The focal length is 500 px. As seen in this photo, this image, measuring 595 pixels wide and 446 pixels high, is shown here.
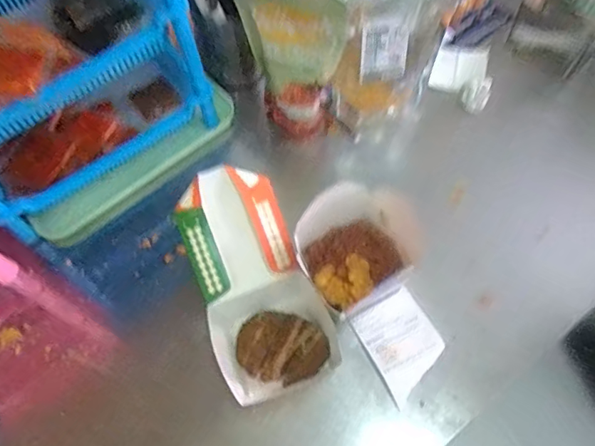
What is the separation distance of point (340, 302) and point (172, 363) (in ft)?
0.688

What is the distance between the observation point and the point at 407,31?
594 mm

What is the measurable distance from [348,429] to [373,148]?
0.426 m

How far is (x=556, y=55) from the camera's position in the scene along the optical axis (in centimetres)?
73.0

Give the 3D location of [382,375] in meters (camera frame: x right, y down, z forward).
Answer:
(0.090, 0.160, 0.538)

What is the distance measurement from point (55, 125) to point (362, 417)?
520 mm

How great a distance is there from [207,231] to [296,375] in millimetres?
179

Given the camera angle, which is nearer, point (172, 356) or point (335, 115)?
point (172, 356)

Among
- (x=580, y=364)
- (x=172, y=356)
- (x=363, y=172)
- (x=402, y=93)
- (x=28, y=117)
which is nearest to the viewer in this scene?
(x=28, y=117)

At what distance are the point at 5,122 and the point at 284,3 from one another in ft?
1.022

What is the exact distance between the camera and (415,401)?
1.747 ft

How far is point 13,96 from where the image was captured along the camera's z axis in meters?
0.501

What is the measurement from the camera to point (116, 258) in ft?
2.088

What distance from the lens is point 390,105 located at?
0.697m

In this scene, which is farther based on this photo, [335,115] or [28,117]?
[335,115]

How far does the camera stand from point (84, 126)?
2.107 feet

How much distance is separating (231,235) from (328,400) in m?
0.204

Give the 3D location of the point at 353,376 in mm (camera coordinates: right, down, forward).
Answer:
(60, 164, 545)

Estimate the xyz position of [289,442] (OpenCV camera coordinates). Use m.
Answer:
(-0.008, 0.229, 0.537)

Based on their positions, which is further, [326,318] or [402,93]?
[402,93]

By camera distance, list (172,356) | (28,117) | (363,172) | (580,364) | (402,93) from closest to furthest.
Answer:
(28,117) < (172,356) < (402,93) < (363,172) < (580,364)

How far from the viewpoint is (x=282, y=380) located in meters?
0.534

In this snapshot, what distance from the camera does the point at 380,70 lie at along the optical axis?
63.2 centimetres
